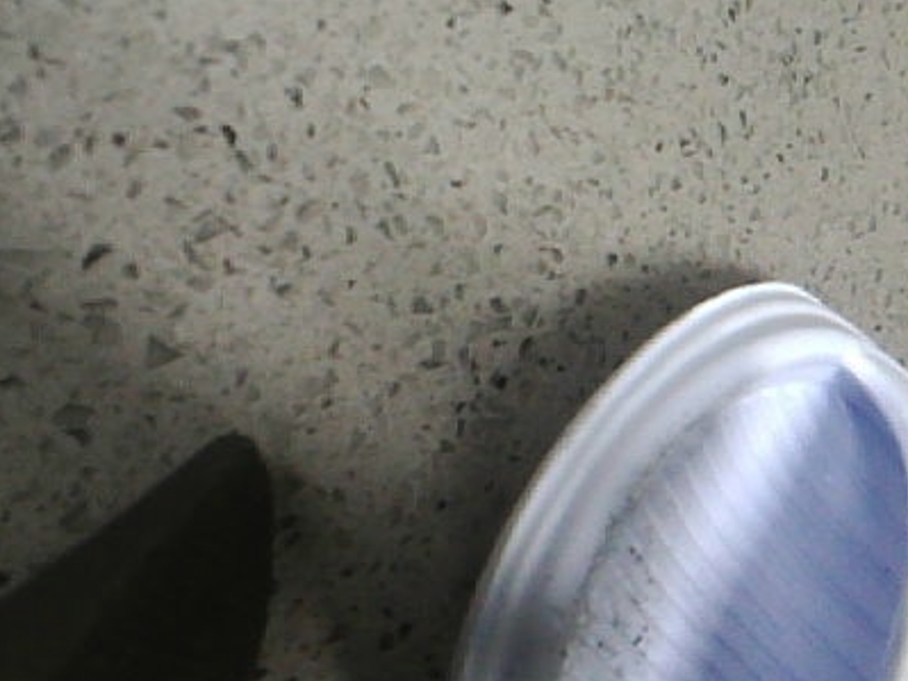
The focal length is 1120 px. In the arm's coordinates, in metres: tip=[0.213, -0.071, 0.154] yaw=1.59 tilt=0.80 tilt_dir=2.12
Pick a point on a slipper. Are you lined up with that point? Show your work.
Slipper: pixel (727, 597)
Where the gripper would land, going straight down: (532, 501)
Gap right in the image ≈ 0.047 m
Gap up in the image ≈ -0.022 m
Image right, in the arm's axes = (cos(yaw), sin(yaw)) = (cos(1.59), sin(1.59)) = (-0.019, 1.000)
Image up, in the arm's axes = (-sin(yaw), cos(yaw)) = (-1.000, -0.019)
Move = gap right × image right + gap up × image up = 0.047 × (-0.019, 1.000) + (-0.022) × (-1.000, -0.019) = (0.021, 0.047) m
Goal = tip + move = (0.213, -0.071) + (0.021, 0.047) = (0.234, -0.024) m
Length of the move = √(0.021² + 0.047²) = 0.051 m
Lined up (within 0.02 m)? 0.051 ≥ 0.02, so no
